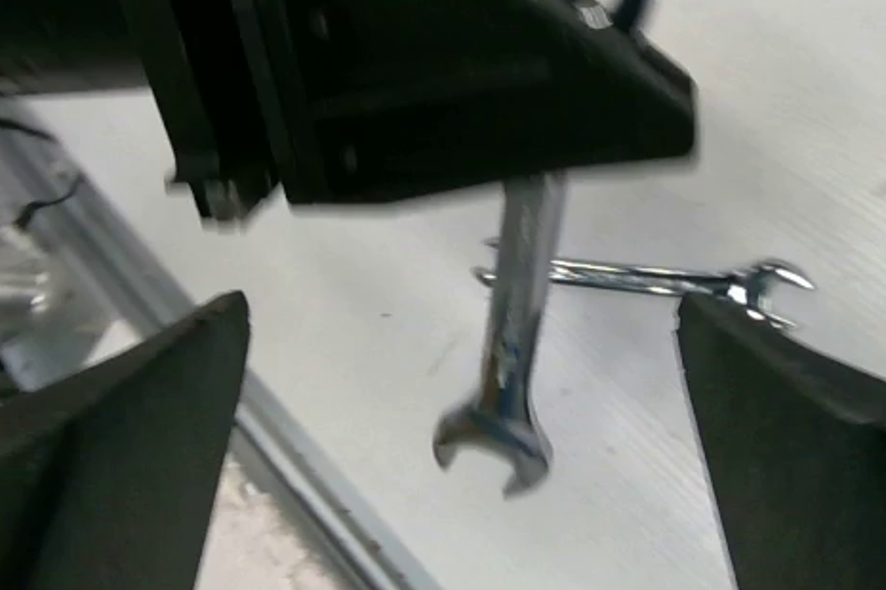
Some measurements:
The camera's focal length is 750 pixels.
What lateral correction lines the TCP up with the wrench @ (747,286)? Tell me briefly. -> 11.9 cm to the right, roughly.
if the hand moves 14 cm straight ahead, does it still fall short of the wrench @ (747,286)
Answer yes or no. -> No.
